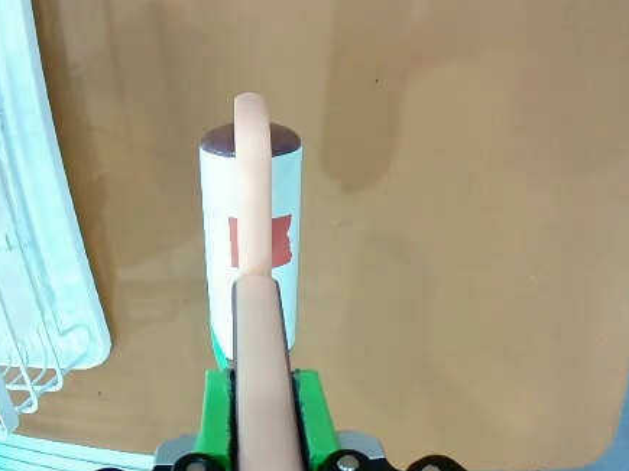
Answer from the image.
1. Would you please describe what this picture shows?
A gripper with green parts and a beige finger is over a white cylinder with a dark end and a red patch, on a brown surface with a white rack at the left.
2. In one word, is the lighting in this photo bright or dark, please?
Bright
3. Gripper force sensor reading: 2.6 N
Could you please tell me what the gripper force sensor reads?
2.6 N
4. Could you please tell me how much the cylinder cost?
The photo can't show that.
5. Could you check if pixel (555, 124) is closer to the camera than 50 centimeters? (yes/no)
yes
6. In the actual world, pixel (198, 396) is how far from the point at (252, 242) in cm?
about 30.2 centimeters
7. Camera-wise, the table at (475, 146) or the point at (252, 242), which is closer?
the point at (252, 242)
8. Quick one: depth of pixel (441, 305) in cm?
about 38.0 centimeters
